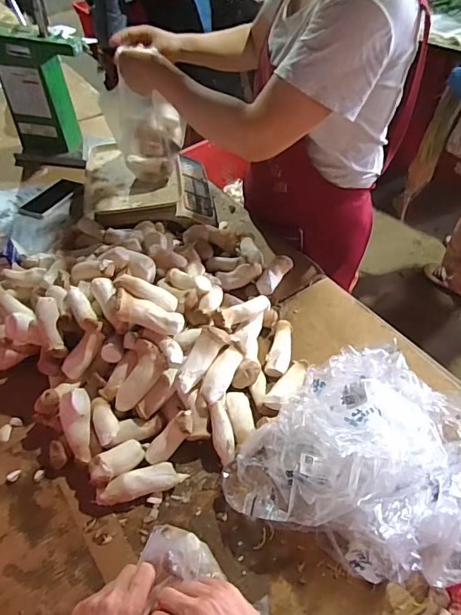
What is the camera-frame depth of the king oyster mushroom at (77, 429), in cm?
66.1
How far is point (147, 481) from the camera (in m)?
0.629
